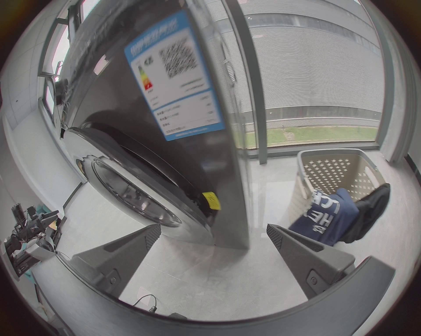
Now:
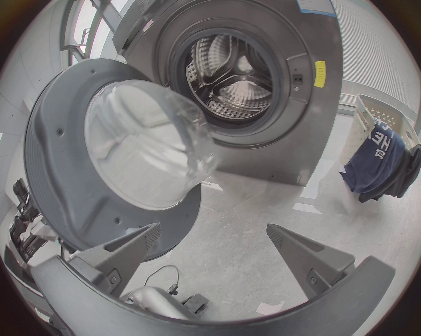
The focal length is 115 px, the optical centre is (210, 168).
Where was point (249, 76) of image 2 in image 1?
hidden
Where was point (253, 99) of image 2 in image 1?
hidden
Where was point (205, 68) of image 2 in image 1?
hidden
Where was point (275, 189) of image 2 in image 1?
[222, 253]
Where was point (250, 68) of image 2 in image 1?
hidden
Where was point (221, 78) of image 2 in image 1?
hidden
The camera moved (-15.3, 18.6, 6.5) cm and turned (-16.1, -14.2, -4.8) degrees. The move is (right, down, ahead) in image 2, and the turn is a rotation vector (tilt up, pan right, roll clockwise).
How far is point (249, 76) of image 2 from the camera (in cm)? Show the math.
Same point in image 1: hidden, so can't triangulate
Depth ≈ 42.3 cm
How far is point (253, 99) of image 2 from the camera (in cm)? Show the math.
Same point in image 1: hidden, so can't triangulate
Depth ≈ 49.8 cm
